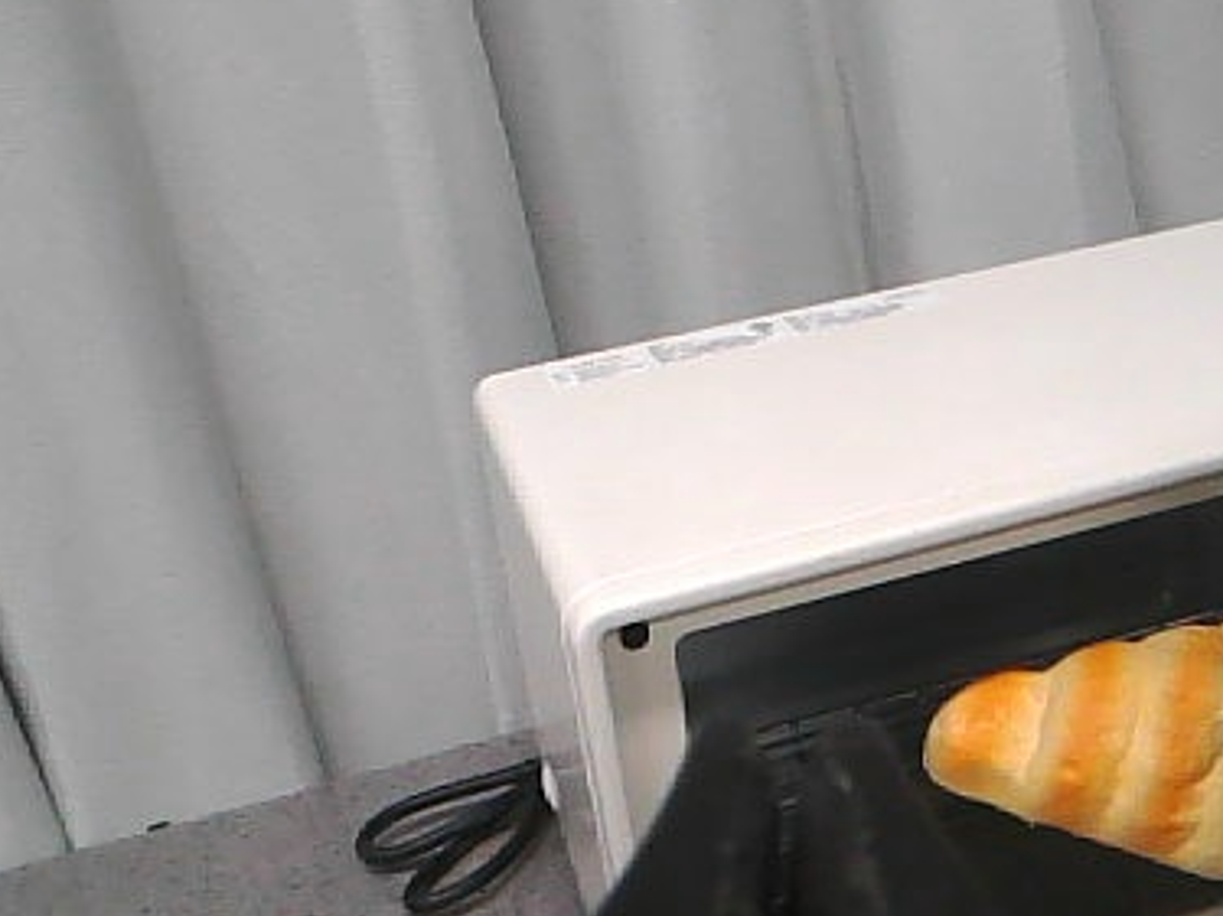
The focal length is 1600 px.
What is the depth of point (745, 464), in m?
0.461
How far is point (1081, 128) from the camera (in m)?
0.717
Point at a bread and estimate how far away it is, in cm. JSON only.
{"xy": [1113, 748], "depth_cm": 42.1}
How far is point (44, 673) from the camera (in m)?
0.656
